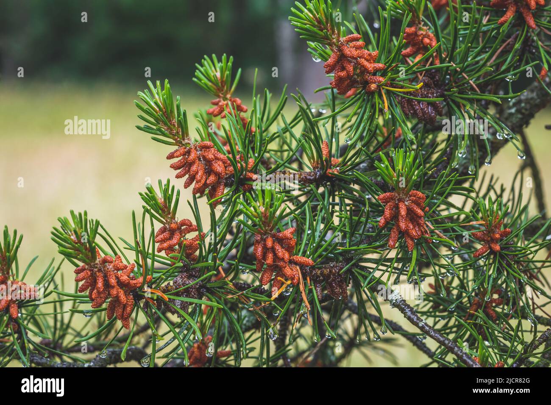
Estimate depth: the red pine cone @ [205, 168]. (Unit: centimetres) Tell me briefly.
Looks like 35.4 cm.
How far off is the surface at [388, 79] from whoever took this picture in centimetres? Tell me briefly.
It's about 35.3 cm away.
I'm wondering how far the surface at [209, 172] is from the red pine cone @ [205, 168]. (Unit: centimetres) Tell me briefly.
Somewhere around 0.3 cm.
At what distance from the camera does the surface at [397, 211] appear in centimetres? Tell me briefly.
Around 34.3 cm.
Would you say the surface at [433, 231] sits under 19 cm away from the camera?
no
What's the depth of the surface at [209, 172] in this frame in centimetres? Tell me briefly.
Approximately 35.5 cm.
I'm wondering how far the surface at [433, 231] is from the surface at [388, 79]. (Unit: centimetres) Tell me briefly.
It comes to 7.4 cm.
